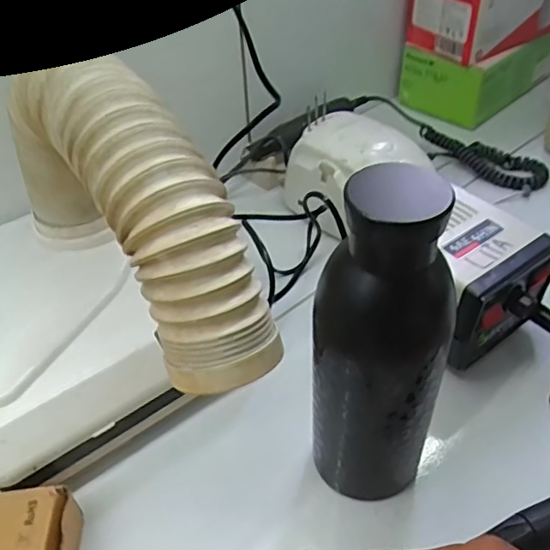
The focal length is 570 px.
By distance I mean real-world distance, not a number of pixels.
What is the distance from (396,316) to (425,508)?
25.0 centimetres

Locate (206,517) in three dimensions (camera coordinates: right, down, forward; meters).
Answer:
(-0.044, 0.157, 0.360)

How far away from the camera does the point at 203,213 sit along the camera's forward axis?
27.4 cm

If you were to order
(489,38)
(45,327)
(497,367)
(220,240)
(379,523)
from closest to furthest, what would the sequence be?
(220,240)
(379,523)
(45,327)
(497,367)
(489,38)

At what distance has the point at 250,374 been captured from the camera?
0.284 m

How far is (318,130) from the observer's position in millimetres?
556

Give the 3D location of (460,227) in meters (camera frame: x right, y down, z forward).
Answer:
(0.140, -0.035, 0.424)

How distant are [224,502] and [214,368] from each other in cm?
13.2

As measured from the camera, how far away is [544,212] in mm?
595

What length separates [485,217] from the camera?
0.429 meters

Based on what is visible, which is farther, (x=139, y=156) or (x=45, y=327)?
(x=45, y=327)

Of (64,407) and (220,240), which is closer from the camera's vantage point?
(220,240)

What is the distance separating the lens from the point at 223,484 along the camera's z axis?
37.4 centimetres

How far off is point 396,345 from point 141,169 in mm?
144

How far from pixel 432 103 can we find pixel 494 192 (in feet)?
0.563

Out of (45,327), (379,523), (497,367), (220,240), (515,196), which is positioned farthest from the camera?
(515,196)

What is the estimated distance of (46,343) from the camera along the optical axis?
0.377 meters

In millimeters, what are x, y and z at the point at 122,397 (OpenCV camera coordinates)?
(-95, 77, 361)

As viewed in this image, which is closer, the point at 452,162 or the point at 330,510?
the point at 330,510

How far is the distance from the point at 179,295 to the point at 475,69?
1.775 ft

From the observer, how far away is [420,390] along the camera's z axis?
279 mm

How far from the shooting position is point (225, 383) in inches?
11.12

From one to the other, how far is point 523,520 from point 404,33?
599 millimetres
